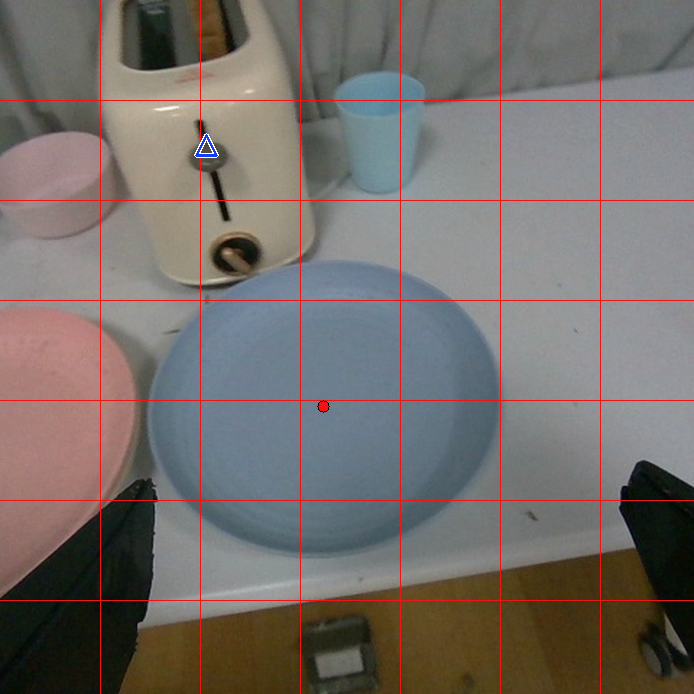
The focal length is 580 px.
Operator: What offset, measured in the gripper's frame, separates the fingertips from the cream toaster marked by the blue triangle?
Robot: left: 8.1 cm, up: 0.3 cm and forward: 30.1 cm
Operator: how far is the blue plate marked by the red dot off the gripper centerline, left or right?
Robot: left: 0.7 cm
